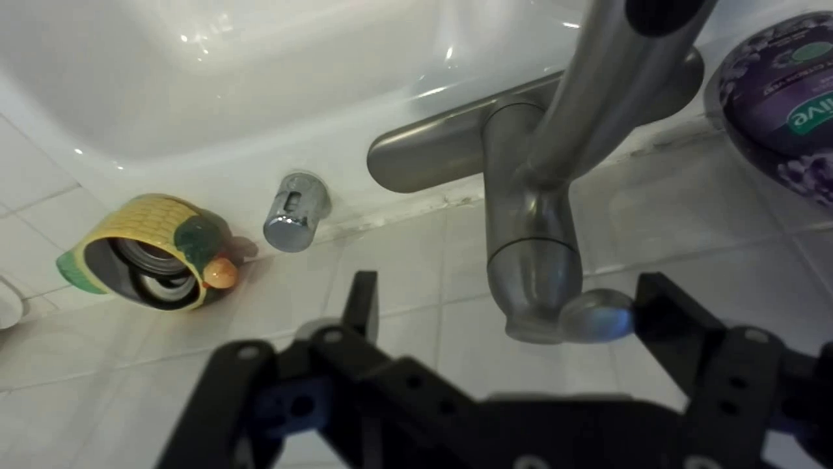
[INFO] gripper opening for the chrome cap near <295, 211> (cm): 4.1
[INFO] the chrome cap near <295, 211> distance to camera (cm): 38.9
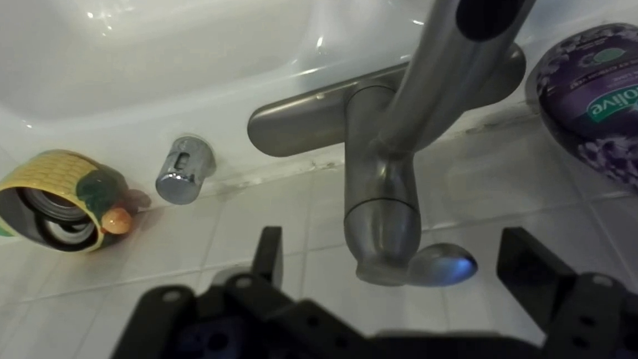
[INFO] the chrome cap near <184, 173> distance to camera (cm): 38.2
